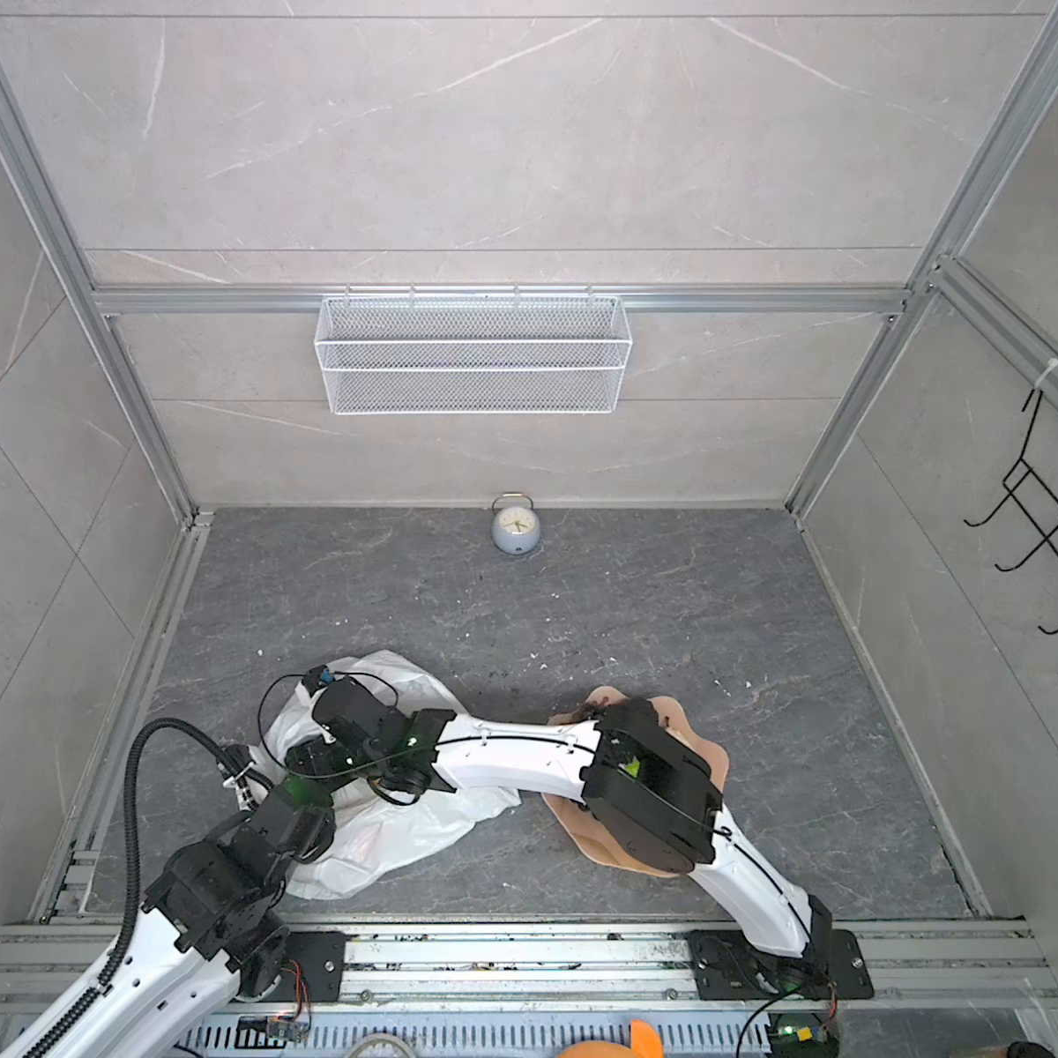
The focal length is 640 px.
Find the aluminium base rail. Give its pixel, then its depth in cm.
(353, 992), 74.1 cm
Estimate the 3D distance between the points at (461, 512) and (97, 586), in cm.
62.3
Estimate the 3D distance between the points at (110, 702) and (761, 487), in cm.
121.9
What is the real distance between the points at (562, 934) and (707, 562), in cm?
66.2
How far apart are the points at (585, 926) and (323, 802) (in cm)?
39.1
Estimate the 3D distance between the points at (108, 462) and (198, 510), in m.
0.225
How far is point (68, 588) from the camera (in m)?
0.905
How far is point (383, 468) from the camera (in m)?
1.204
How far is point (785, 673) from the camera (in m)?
1.009
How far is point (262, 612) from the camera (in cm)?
108.2
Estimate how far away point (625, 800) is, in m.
0.516
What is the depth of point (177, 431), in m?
1.133
